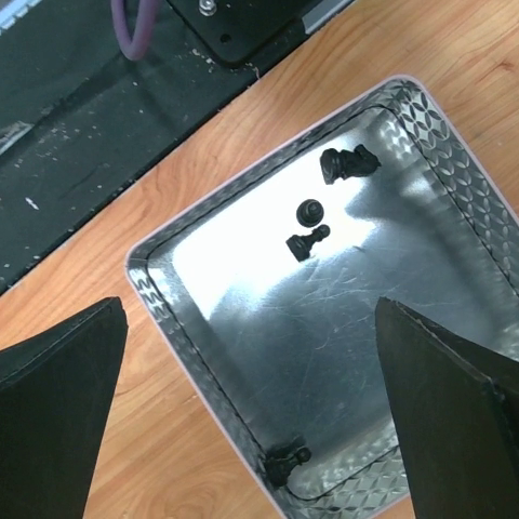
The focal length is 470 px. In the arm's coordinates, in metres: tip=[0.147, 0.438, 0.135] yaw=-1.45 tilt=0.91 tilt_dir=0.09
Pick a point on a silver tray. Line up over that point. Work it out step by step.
Silver tray: at (263, 316)
Where the gripper would land: (235, 294)
Offset right in the picture ~ 0.016 m
Offset up in the picture ~ -0.013 m
Picture right, in the arm's axes = (cos(yaw), sin(yaw)) = (cos(-1.45), sin(-1.45)) = (0.121, -0.993)
Picture up, in the arm's axes = (-sin(yaw), cos(yaw)) = (0.993, 0.121)
Move = offset right * picture right + offset up * picture up = 0.016 * (0.121, -0.993) + (-0.013) * (0.993, 0.121) = (-0.011, -0.017) m
New position = tip + move = (0.147, 0.438) + (-0.011, -0.017) = (0.136, 0.421) m
Length of the move = sqrt((-0.011)**2 + (-0.017)**2) = 0.02025 m
Lined up before moving (within 0.02 m)? 0.02025 >= 0.02, so no
